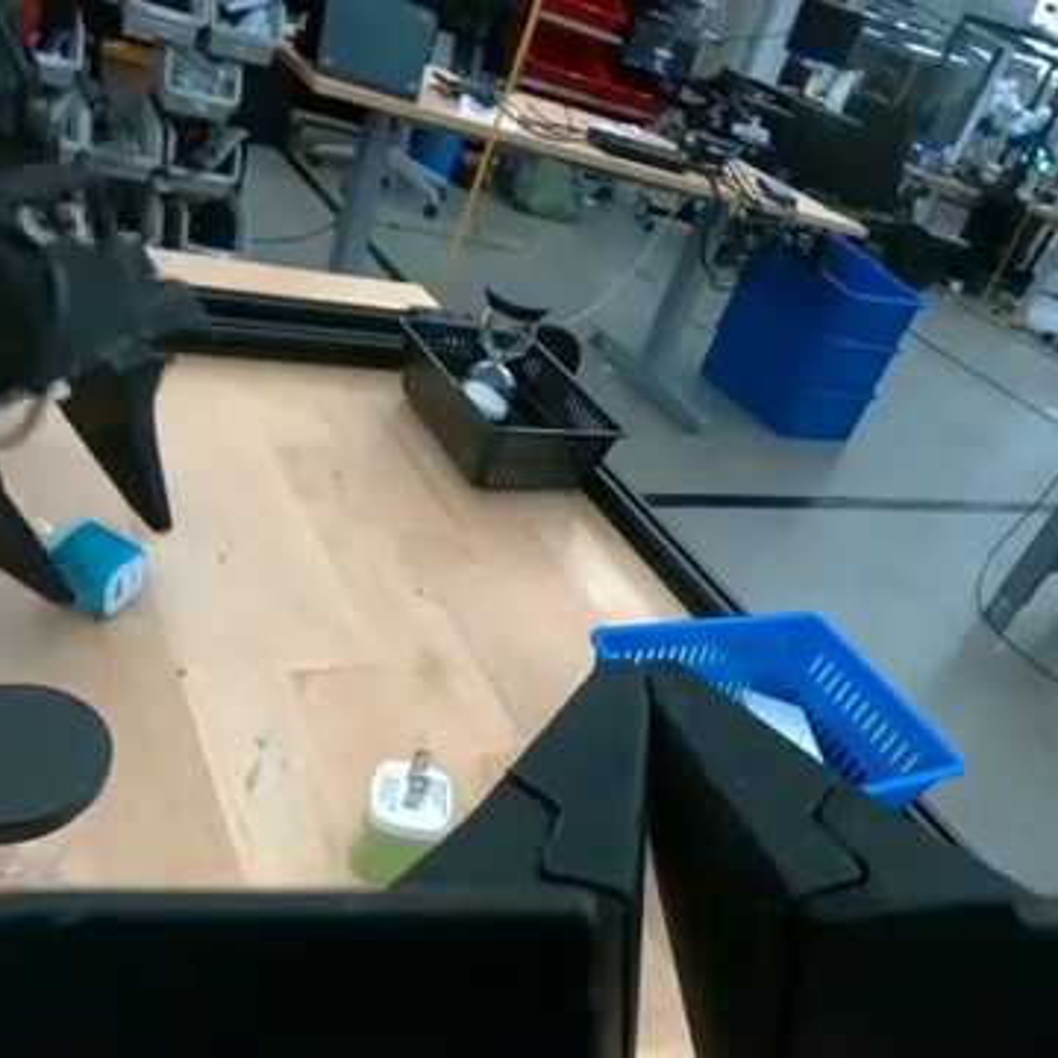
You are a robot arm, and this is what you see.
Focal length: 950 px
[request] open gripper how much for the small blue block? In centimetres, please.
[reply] Around 3.1 cm
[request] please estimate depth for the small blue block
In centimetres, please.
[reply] Around 40.1 cm
